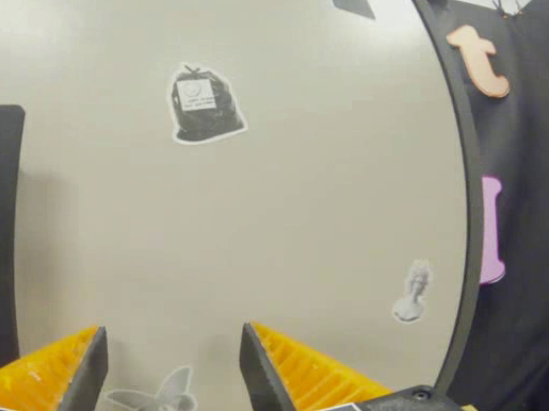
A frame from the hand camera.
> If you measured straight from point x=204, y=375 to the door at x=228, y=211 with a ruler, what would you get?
4.1 inches
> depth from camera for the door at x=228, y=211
7.0 inches
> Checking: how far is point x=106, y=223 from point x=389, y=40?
10.3 inches
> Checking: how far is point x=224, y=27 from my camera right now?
7.5 inches
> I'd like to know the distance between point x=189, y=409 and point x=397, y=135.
9.2 inches
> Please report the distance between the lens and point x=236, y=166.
7.1 inches
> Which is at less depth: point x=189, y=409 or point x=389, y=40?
Point x=189, y=409
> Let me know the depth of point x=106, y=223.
6.0 inches
